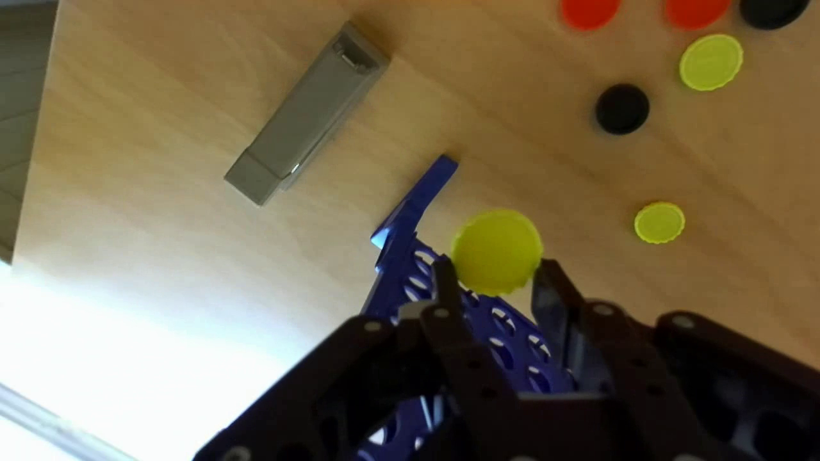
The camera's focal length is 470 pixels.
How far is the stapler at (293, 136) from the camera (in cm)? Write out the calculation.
Actual size ≈ 13.8 cm
Edges: (246, 197), (370, 40)
Apparent size = √((370 − 246)² + (197 − 40)²) = 200 px
Depth = focal length × actual size / apparent size = 470 × 13.8 / 200 = 32.4 cm
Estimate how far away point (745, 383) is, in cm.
10.2
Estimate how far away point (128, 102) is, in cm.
39.1
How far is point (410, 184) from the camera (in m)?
0.37
